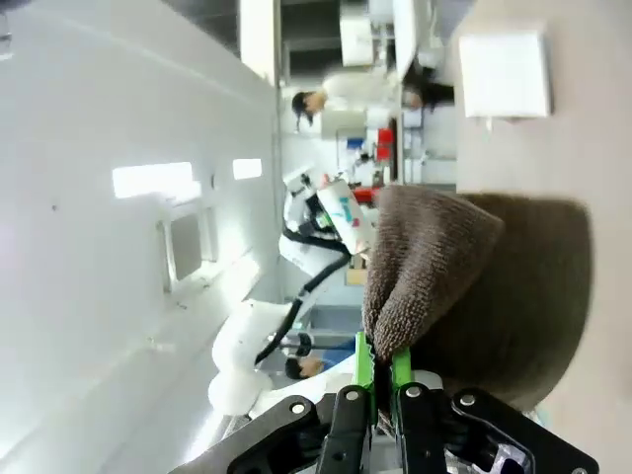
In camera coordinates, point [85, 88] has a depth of 167 cm.
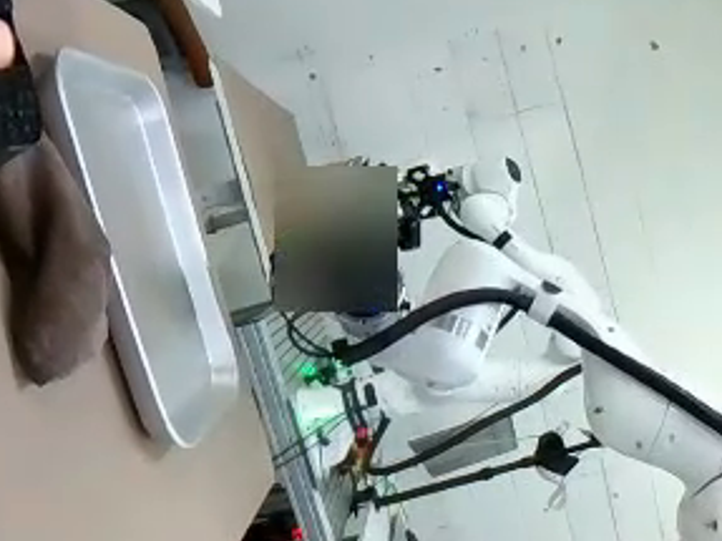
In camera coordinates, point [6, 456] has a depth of 50 cm.
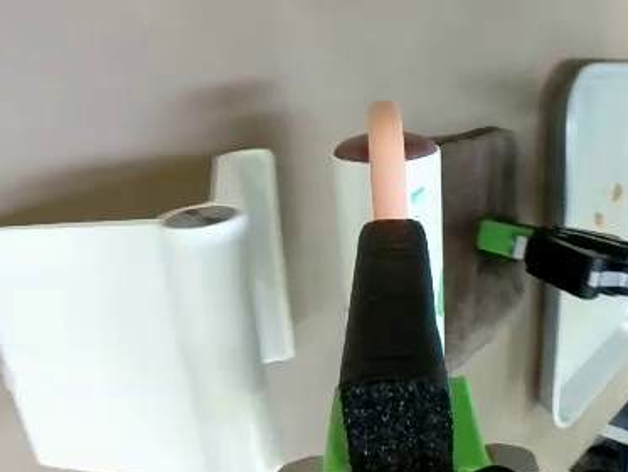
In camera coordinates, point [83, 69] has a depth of 22 cm.
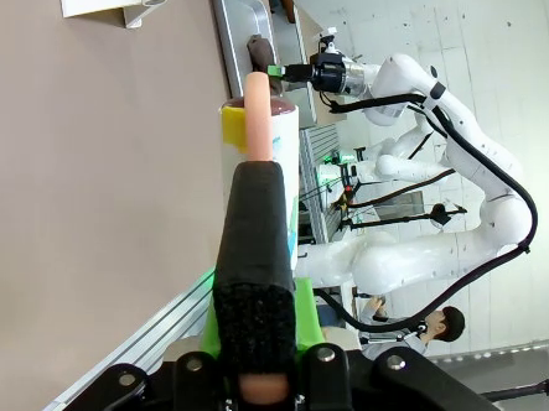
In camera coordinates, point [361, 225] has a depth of 299 cm.
